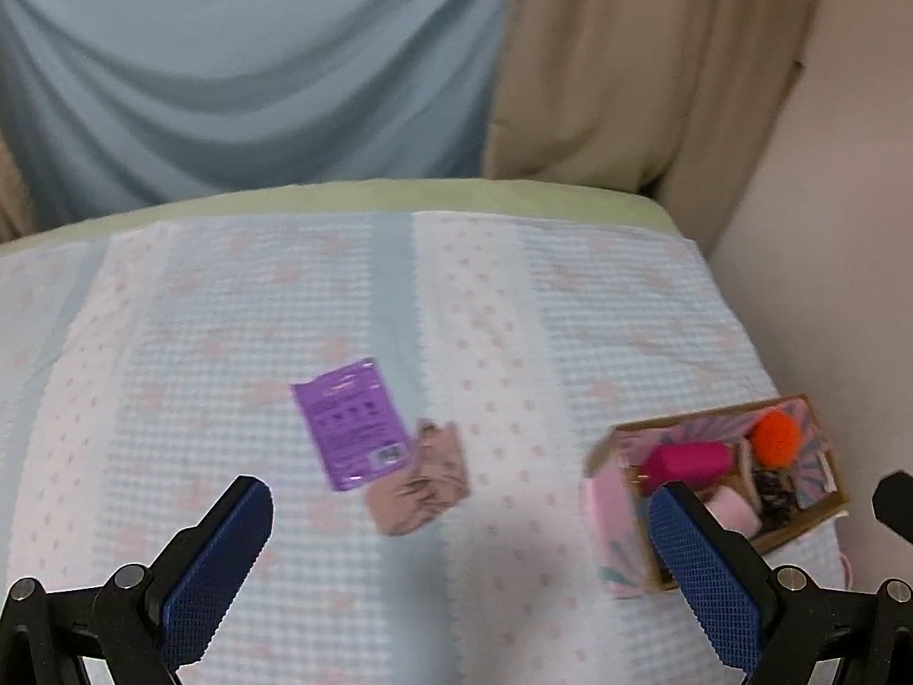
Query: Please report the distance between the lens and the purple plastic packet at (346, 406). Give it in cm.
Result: about 52.5 cm
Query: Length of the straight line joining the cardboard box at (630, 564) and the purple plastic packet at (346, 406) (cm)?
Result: about 36.0 cm
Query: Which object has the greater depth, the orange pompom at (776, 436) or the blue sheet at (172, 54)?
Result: the blue sheet
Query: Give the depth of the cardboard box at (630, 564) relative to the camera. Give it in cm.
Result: about 37.1 cm
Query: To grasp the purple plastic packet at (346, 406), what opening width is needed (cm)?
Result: about 10.3 cm
